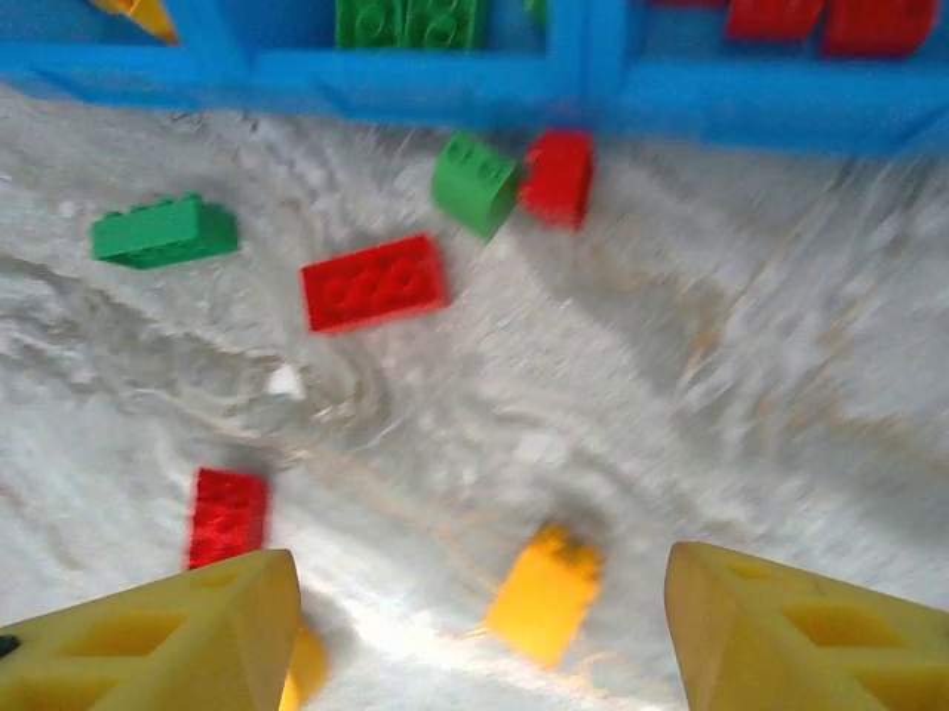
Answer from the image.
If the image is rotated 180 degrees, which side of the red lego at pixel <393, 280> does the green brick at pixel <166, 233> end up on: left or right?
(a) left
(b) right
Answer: (b)
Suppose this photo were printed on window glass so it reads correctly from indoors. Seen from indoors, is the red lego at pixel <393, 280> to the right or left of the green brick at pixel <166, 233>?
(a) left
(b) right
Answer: (b)
